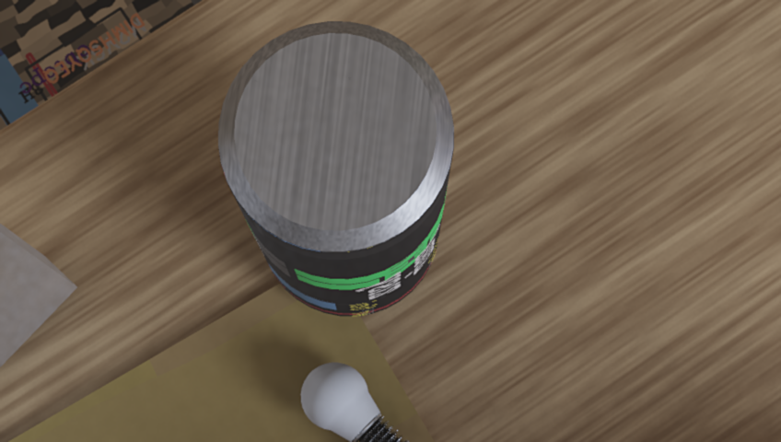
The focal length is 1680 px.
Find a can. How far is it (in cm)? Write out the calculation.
Pixel: (340, 163)
Edges: (244, 216), (451, 113)
Size in the image = sqrt((451 - 244)**2 + (216 - 113)**2) = 231 px
True size ~ 5.2 cm
Depth = focal length * true size / size in the image = 1680 * 5.2 / 231 = 37.8 cm
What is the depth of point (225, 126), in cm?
37.6
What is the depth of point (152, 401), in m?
0.497
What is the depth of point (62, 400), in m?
0.500
